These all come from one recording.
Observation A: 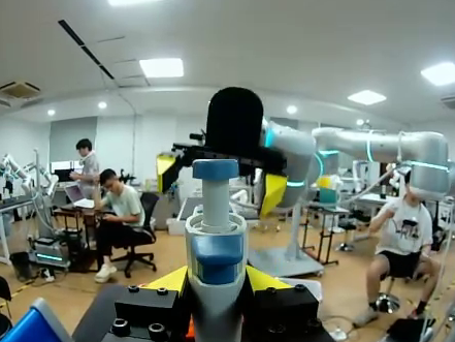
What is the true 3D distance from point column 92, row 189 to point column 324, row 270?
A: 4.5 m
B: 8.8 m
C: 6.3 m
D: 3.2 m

D: 3.2 m

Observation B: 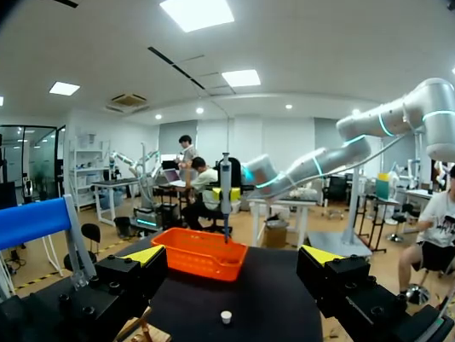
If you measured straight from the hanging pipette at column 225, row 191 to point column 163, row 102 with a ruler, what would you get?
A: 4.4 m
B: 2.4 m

A: 4.4 m

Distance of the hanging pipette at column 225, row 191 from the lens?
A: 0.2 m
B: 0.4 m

B: 0.4 m

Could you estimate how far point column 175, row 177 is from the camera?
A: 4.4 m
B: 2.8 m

B: 2.8 m

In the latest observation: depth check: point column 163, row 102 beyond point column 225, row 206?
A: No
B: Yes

B: Yes

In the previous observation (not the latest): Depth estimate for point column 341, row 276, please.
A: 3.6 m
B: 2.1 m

B: 2.1 m

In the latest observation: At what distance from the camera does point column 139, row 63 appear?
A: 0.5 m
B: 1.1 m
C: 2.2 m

C: 2.2 m

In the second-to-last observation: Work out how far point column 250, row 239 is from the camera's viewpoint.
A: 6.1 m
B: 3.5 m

B: 3.5 m

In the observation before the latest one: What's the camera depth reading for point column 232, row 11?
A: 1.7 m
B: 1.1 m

A: 1.7 m

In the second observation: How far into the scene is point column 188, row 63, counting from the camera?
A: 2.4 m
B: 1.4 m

A: 2.4 m

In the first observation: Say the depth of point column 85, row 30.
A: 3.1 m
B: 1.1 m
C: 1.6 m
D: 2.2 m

C: 1.6 m

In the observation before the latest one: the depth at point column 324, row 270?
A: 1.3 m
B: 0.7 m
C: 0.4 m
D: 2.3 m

D: 2.3 m

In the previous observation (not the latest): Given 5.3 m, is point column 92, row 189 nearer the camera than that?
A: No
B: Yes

B: Yes

